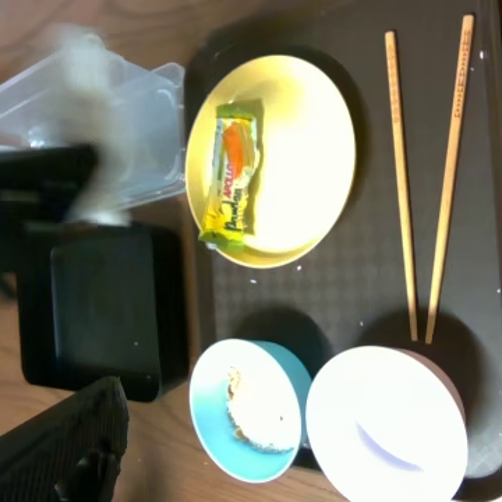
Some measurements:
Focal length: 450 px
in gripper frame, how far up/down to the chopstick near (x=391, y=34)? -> The up/down offset of the chopstick near (x=391, y=34) from the tool axis, in the gripper's own frame, is 0.078 m up.
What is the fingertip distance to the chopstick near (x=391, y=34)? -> Estimated at 0.329 m.
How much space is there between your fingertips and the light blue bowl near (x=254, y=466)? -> Estimated at 0.346 m.
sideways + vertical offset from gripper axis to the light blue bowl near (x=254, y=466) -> You'd move 0.056 m to the left and 0.269 m down.
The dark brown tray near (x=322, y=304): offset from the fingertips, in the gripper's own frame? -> The fingertips will meet the dark brown tray near (x=322, y=304) after a gripper-frame move of 0.003 m to the right, 0.134 m down and 0.262 m forward.
